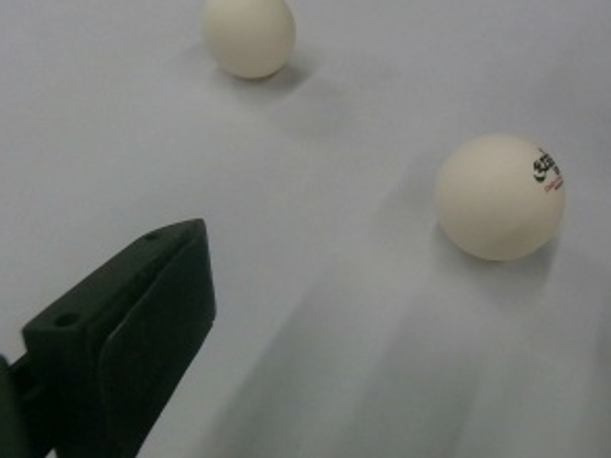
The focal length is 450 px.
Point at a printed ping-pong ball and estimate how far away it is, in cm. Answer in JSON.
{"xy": [501, 190], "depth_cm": 12.6}
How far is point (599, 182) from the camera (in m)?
0.182
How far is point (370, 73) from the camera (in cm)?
21.6
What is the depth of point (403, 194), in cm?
16.7
